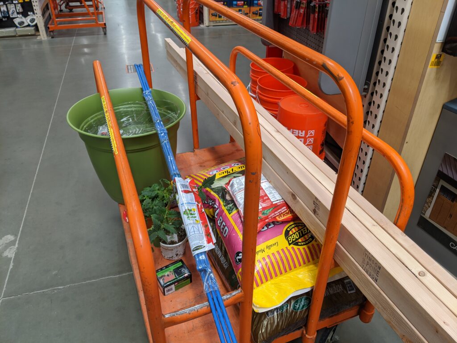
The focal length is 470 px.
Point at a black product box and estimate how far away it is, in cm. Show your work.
Location: (173, 277)
Opposite edges: (159, 285), (188, 268)
Size in pixels = √((188 − 159)² + (285 − 268)²) = 34 px
True size ≈ 11.3 cm
Distance = focal length × true size ÷ size in pixels = 470 × 11.3 ÷ 34 = 156.2 cm
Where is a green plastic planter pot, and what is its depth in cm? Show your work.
Location: (133, 144)
Opposite edges: (83, 98), (166, 178)
Size in pixels = √((166 − 83)² + (178 − 98)²) = 115 px
True size ≈ 45.3 cm
Distance = focal length × true size ÷ size in pixels = 470 × 45.3 ÷ 115 = 185.1 cm
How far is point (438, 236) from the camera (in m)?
1.954
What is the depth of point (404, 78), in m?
1.735
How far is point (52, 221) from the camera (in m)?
2.209
